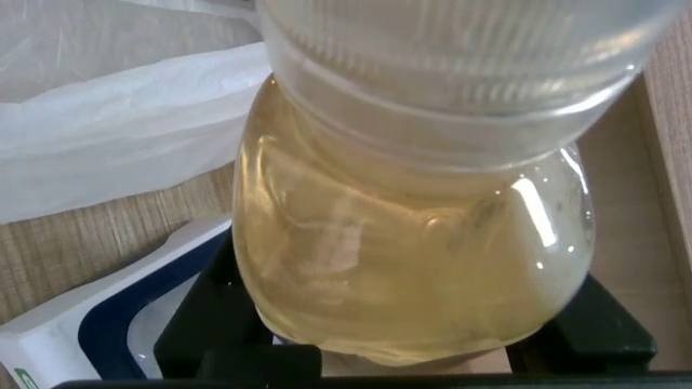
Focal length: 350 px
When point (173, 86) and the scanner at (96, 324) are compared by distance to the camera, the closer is point (173, 86).
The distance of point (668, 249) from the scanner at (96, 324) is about 31.4 centimetres.
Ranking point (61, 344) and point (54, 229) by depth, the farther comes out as point (54, 229).
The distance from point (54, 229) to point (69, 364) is 6.9 centimetres.
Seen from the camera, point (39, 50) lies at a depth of 18.4 centimetres.
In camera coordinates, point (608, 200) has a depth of 24.4 centimetres.
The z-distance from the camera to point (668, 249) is 21.3 centimetres.
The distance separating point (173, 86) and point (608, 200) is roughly 27.5 centimetres.
